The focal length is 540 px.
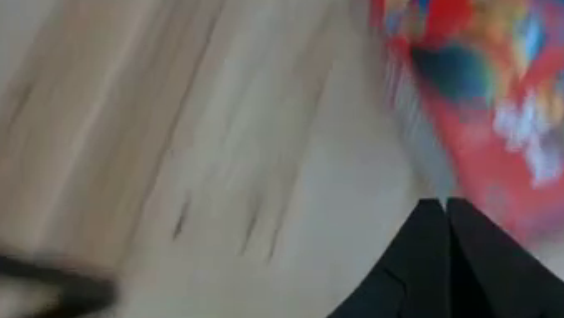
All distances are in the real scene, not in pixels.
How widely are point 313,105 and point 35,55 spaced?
0.399 feet

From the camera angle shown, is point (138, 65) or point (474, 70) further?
point (138, 65)

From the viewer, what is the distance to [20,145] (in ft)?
0.768

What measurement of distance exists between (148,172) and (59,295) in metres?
0.052

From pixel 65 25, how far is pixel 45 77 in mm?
25

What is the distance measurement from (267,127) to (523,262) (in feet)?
0.498

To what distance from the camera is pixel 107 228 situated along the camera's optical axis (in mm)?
215

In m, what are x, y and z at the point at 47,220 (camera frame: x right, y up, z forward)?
(-0.085, -0.022, 0.221)

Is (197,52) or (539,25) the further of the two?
(197,52)

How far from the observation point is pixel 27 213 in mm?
223

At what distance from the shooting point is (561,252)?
17.7 centimetres

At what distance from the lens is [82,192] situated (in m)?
0.222

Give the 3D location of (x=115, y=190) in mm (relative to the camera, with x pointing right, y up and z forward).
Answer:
(-61, -12, 220)

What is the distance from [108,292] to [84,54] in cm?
10.1

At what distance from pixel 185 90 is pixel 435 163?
10.7 cm

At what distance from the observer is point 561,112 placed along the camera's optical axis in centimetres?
15.6

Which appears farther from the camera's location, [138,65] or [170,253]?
[138,65]

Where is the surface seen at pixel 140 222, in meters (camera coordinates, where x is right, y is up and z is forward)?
(-0.050, -0.023, 0.214)

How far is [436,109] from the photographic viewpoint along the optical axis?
0.540 ft

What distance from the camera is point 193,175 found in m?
0.216

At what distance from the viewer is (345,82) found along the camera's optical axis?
0.709 ft

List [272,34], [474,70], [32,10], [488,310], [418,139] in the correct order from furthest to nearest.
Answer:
1. [32,10]
2. [272,34]
3. [418,139]
4. [474,70]
5. [488,310]

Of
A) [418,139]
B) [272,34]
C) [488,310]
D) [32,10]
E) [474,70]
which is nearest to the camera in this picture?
[488,310]
